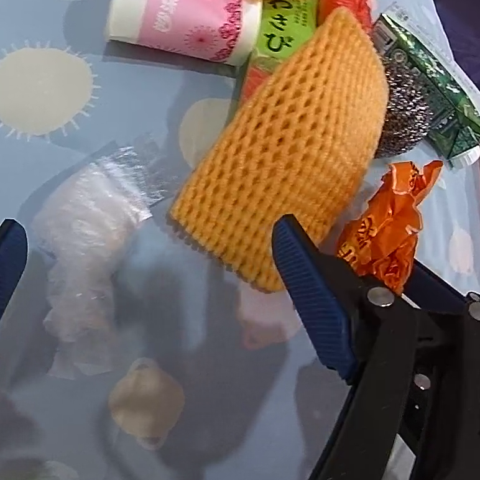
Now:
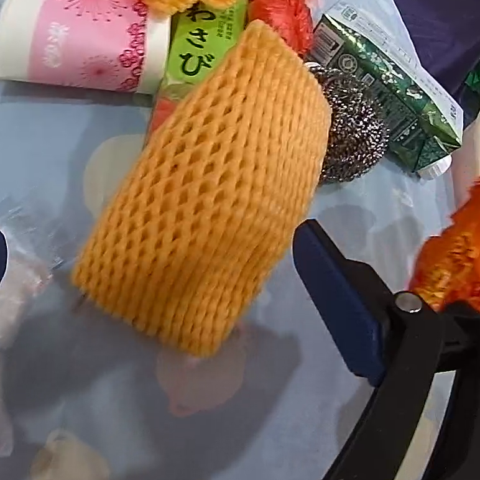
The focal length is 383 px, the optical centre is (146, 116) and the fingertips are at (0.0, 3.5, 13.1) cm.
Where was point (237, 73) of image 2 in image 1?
[324, 47]
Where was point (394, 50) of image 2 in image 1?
[437, 50]
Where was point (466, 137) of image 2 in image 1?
out of view
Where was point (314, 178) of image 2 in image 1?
[375, 142]
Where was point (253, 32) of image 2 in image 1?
[339, 16]
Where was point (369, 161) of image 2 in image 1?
[415, 137]
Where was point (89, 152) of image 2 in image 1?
[184, 109]
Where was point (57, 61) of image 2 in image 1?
[167, 27]
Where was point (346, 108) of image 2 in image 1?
[399, 90]
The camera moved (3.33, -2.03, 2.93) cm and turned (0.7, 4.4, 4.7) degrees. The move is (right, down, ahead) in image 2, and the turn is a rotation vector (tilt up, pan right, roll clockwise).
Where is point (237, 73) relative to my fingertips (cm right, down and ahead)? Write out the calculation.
Match in image 1: (324, 47)
Lens distortion: too large to triangulate
Depth ≈ 13.7 cm
Right of the camera = (x - centre x) · depth / focal length = (237 - 146) · 13.7 / 383 = 3.3 cm
Down from the camera = (y - centre y) · depth / focal length = (73 - 116) · 13.7 / 383 = -1.5 cm
From the fingertips = (right, down, depth) - fingertips = (3.3, -1.5, 13.7) - (0.0, 3.5, 13.1) = (3.3, -5.0, 0.6) cm
Between the fingers? no
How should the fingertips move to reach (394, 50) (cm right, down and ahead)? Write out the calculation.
Match in image 1: (437, 50)
Lens distortion: too large to triangulate
Depth ≈ 20.4 cm
Right of the camera ≈ 15.7 cm
Down from the camera ≈ -4.2 cm
From the fingertips = (right, down, depth) - fingertips = (15.7, -4.2, 20.4) - (0.0, 3.5, 13.1) = (15.7, -7.7, 7.3) cm
Between the fingers? no
